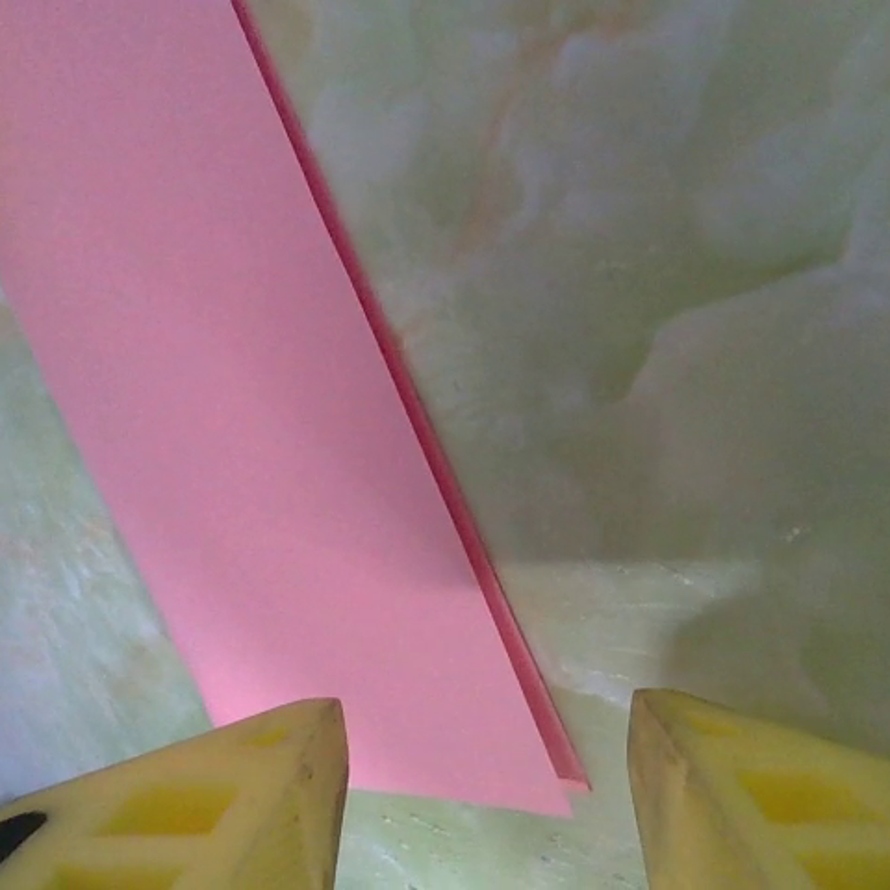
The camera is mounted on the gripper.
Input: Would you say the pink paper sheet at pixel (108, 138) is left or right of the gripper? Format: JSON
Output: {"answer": "left"}
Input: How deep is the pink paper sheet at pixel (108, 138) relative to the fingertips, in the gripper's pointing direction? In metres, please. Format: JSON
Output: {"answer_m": 0.055}
